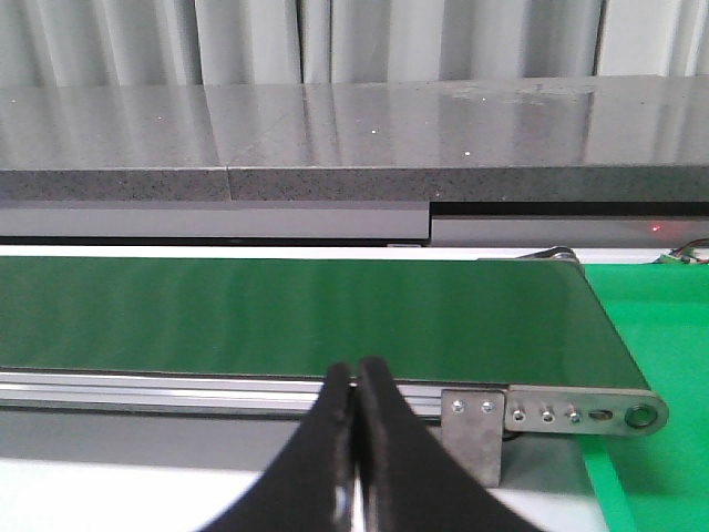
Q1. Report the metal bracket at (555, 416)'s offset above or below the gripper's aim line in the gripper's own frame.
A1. Down 4.2 in.

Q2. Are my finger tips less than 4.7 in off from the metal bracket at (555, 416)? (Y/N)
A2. N.

